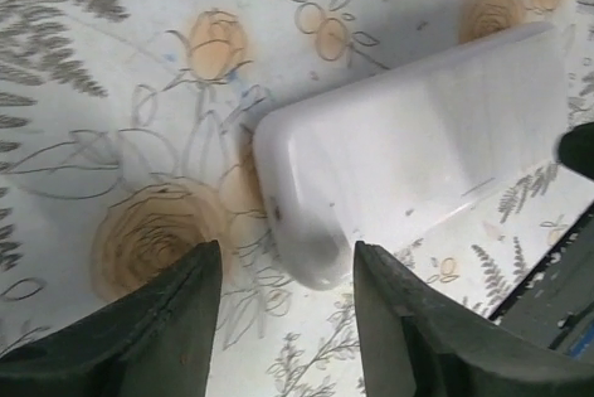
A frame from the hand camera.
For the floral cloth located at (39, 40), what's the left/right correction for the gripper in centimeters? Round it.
left 5
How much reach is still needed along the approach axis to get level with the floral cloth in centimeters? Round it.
2
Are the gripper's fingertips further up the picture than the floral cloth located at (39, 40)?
no
